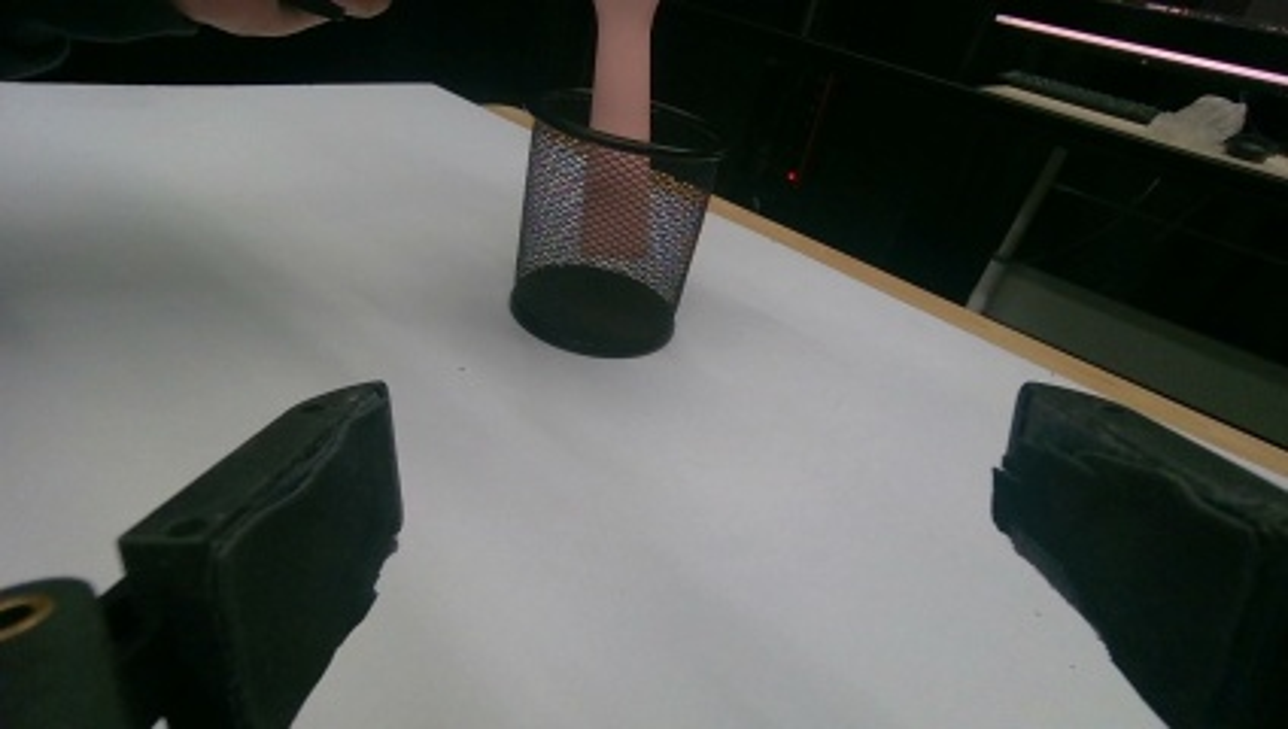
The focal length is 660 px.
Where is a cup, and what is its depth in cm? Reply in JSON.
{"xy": [609, 229], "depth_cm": 27.1}
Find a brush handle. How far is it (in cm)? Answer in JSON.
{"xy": [618, 59], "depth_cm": 27.7}
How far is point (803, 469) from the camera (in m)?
0.261
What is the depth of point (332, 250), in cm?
33.4
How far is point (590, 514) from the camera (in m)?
0.217
